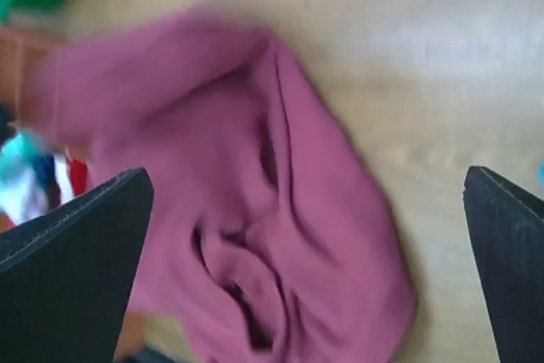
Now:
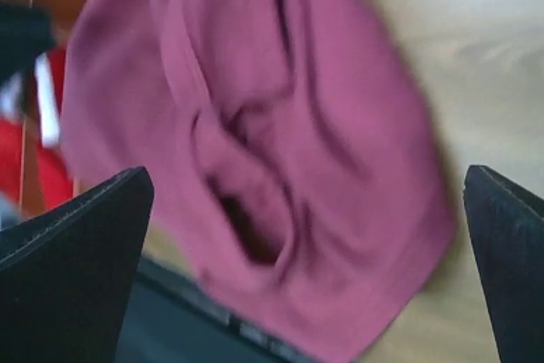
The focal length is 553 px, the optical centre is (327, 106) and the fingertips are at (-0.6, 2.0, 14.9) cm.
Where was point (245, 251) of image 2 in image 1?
[246, 339]
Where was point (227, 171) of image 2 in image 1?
[228, 268]
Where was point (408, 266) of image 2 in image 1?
[378, 342]
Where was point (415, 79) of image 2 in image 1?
[376, 178]
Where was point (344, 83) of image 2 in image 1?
[317, 187]
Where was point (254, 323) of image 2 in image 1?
out of view
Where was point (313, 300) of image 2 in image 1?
out of view
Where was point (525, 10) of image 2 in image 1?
[455, 118]
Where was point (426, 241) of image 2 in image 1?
[391, 317]
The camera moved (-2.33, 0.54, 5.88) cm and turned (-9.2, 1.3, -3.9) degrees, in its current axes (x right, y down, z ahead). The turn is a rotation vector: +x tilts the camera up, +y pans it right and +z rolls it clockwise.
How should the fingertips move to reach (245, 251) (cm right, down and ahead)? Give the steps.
Same point in image 1: (246, 339)
Lens distortion: small, but the point shifts too little to triangulate reliably
Depth ≈ 31.8 cm
Right of the camera = (x - centre x) * depth / focal length = (245 - 327) * 31.8 / 553 = -4.7 cm
Down from the camera = (y - centre y) * depth / focal length = (251 - 106) * 31.8 / 553 = 8.3 cm
From the fingertips = (right, down, depth) - fingertips = (-4.7, 8.3, 31.8) - (-0.6, 2.0, 14.9) = (-4.1, 6.3, 16.9) cm
Would closing now pinch that exact spot? no
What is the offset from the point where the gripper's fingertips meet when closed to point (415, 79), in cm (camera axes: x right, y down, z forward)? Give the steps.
Same point in image 1: (376, 178)
Lens distortion: small
Without the rotation = (376, 178) rotated by (9.2, -1.3, 3.9) degrees = (361, 92)
Parallax in x = 361 - 415 = -54 px
Pixels from centre = 361 - 327 = 34 px
Depth = (focal length * move right - pixels from centre * move ahead) / parallax = (553 * (-2.33) - 34 * 5.88) / (-54) = (-1288.49 - 199.92) / (-54) = -1488.41 / (-54) = 27.6 cm
Right of the camera = (x - centre x) * depth / focal length = (415 - 327) * 27.6 / 553 = 4.4 cm
Down from the camera = (y - centre y) * depth / focal length = (79 - 106) * 27.6 / 553 = -1.3 cm
From the fingertips = (right, down, depth) - fingertips = (4.4, -1.3, 27.6) - (-0.6, 2.0, 14.9) = (5.0, -3.3, 12.7) cm
Would closing now pinch that exact spot? no
